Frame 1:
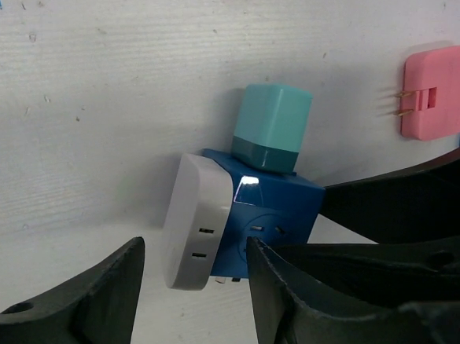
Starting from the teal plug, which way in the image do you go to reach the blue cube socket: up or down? Down.
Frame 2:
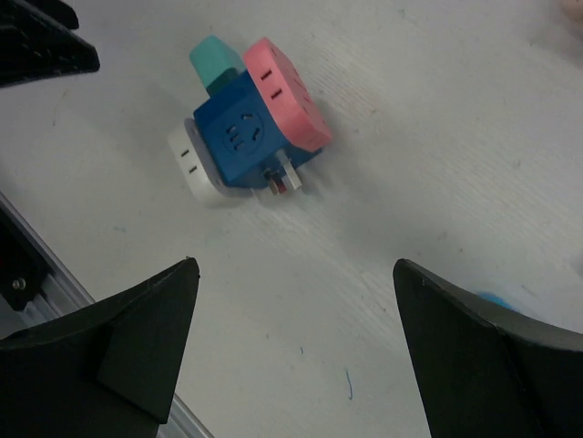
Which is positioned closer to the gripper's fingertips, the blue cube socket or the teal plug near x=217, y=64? The blue cube socket.
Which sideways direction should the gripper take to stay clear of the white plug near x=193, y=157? Right.
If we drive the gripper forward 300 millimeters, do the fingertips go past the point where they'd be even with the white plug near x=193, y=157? Yes.
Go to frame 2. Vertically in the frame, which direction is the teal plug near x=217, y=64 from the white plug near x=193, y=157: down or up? Up.
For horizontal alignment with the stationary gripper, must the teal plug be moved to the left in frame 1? Yes.
